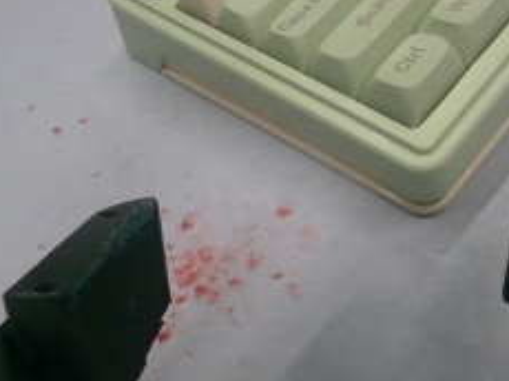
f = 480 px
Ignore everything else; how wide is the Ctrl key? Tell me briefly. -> About 22 mm across.
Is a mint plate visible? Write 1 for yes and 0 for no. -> 0
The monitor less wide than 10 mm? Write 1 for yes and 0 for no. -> I can't find the monitor in this picture.
